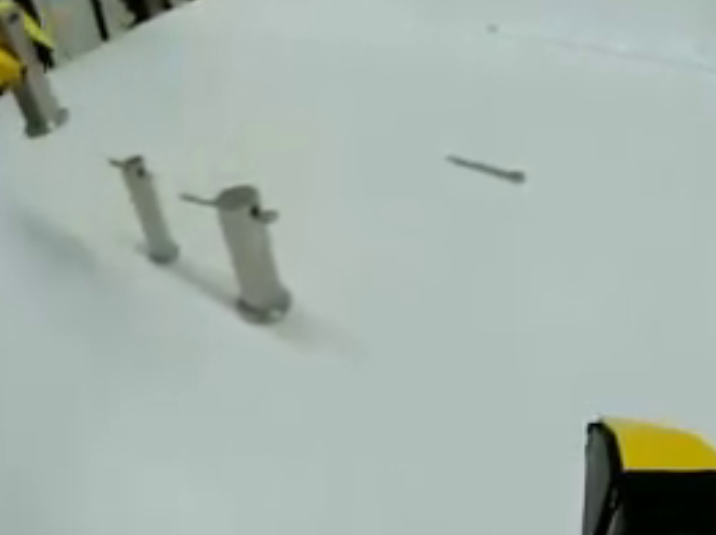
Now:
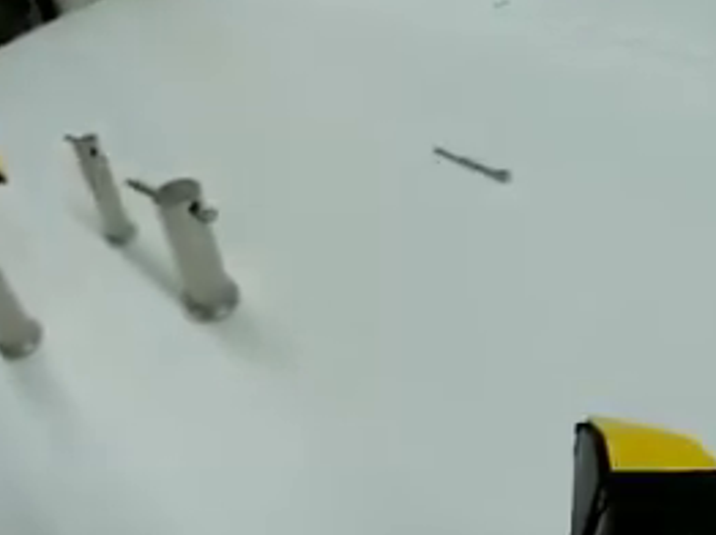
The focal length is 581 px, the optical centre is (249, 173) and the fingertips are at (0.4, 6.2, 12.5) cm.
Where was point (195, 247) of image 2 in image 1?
[253, 251]
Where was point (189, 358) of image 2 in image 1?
[245, 362]
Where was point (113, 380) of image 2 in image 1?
[174, 385]
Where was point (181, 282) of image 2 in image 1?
[237, 288]
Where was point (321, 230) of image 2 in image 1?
[358, 236]
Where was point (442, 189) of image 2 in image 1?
[461, 193]
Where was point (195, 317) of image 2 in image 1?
[250, 321]
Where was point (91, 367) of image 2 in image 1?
[146, 377]
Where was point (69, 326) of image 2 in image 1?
[120, 340]
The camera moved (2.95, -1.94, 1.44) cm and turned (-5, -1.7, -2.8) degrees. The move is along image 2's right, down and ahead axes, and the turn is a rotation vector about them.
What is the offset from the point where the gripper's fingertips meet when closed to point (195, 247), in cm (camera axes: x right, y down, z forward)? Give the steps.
Same point in image 1: (253, 251)
Lens distortion: small
Without the rotation = (253, 251) rotated by (5, 1.7, 2.8) degrees = (268, 200)
Shift in x = 268 - 195 = 73 px
Pixels from centre = 268 - 249 = 19 px
Depth = (focal length × move right - pixels from centre × move ahead) / shift = (581 × 2.95 - 19 × 1.44) / 73 = (1713.95 - 27.36) / 73 = 1686.59 / 73 = 23.1 cm
Right of the camera = (x - centre x) × depth / focal length = (195 - 249) × 23.1 / 581 = -2.1 cm
Down from the camera = (y - centre y) × depth / focal length = (247 - 173) × 23.1 / 581 = 2.9 cm
From the fingertips = (right, down, depth) - fingertips = (-2.1, 2.9, 23.1) - (0.4, 6.2, 12.5) = (-2.5, -3.3, 10.6) cm
Between the fingers? no
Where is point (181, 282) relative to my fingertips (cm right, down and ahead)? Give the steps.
Same point in image 1: (237, 288)
Lens distortion: small
Without the rotation = (237, 288) rotated by (5, 1.7, 2.8) degrees = (250, 236)
Shift in x = 250 - 181 = 69 px
Pixels from centre = 250 - 249 = 1 px
Depth = (focal length × move right - pixels from centre × move ahead) / shift = (581 × 2.95 - 1 × 1.44) / 69 = (1713.95 - 1.44) / 69 = 1712.51 / 69 = 24.8 cm
Right of the camera = (x - centre x) × depth / focal length = (181 - 249) × 24.8 / 581 = -2.9 cm
Down from the camera = (y - centre y) × depth / focal length = (282 - 173) × 24.8 / 581 = 4.7 cm
From the fingertips = (right, down, depth) - fingertips = (-2.9, 4.7, 24.8) - (0.4, 6.2, 12.5) = (-3.3, -1.5, 12.3) cm
Between the fingers? no
